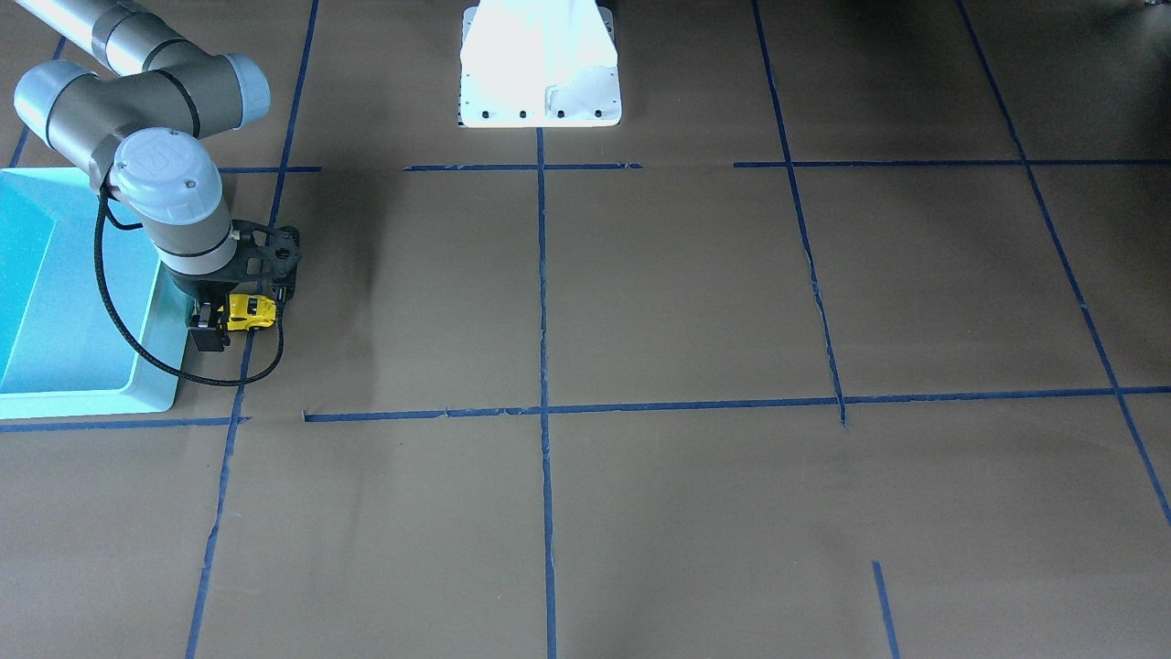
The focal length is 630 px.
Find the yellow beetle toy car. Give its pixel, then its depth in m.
(247, 311), 0.840 m
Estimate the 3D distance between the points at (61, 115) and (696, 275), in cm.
73.3
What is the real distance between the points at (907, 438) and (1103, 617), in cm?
29.0
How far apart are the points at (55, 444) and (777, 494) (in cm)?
90.5
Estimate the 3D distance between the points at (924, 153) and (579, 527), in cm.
81.9
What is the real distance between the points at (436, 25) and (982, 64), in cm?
97.3
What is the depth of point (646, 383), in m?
0.853
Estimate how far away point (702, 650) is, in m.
0.724
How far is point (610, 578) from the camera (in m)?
0.750
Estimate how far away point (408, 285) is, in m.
0.900
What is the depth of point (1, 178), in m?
0.832
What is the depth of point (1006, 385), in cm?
87.7
